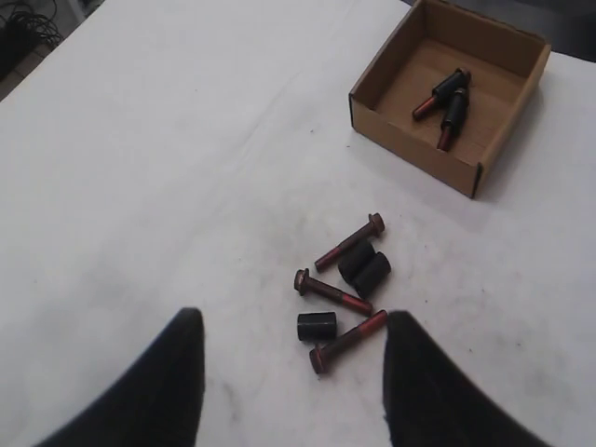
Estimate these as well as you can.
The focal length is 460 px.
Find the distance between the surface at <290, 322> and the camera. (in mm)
Roughly 390 mm.
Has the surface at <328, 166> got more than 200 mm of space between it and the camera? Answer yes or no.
Yes.
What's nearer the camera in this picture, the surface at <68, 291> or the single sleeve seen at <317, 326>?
The single sleeve seen at <317, 326>.
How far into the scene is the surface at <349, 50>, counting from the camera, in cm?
Roughly 52.7 cm.
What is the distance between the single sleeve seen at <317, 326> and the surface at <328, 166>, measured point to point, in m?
Roughly 0.153 m.
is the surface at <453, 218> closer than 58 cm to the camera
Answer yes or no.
Yes.
